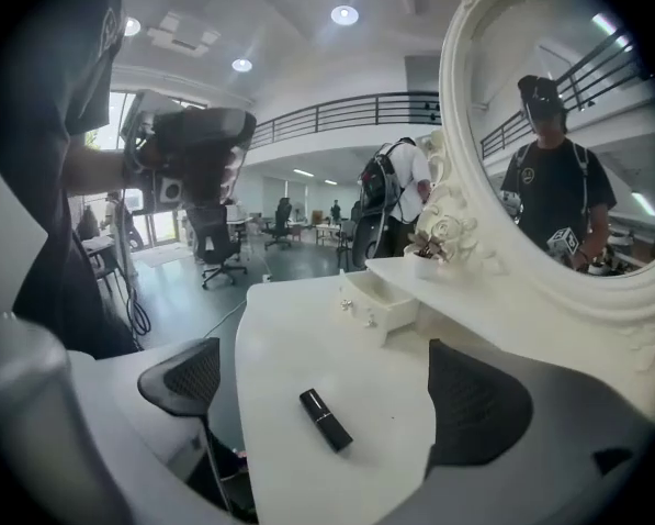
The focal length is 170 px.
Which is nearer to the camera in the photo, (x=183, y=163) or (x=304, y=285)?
(x=183, y=163)

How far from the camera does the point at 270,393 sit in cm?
16.7

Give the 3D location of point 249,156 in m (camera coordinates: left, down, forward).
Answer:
(2.277, -3.102, 4.072)

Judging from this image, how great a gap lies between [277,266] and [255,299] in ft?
7.544

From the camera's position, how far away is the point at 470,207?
10.09 inches

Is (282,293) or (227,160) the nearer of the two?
(227,160)

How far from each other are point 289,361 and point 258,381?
0.051m

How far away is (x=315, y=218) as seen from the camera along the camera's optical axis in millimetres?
4751

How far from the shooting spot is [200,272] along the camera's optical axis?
2.127m

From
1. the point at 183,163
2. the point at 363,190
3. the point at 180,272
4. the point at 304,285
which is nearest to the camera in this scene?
the point at 183,163

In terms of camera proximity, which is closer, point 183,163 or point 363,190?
point 183,163

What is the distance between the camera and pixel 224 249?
1765 millimetres

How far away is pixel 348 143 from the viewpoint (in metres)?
3.025

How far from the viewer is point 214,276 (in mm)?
1892

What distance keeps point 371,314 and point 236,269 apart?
91.20 inches

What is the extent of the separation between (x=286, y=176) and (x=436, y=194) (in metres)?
5.045

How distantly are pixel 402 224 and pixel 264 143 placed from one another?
460.3cm

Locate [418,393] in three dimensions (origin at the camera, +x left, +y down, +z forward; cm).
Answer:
(-11.6, 16.7, 16.4)

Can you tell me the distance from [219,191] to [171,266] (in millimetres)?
3333

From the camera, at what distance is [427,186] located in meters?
0.958

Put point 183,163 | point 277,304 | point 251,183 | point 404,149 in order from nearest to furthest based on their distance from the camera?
1. point 183,163
2. point 277,304
3. point 404,149
4. point 251,183

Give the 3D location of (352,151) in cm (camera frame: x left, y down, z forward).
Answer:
(-55.6, -241.7, 316.5)

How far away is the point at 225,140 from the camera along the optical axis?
0.102 meters
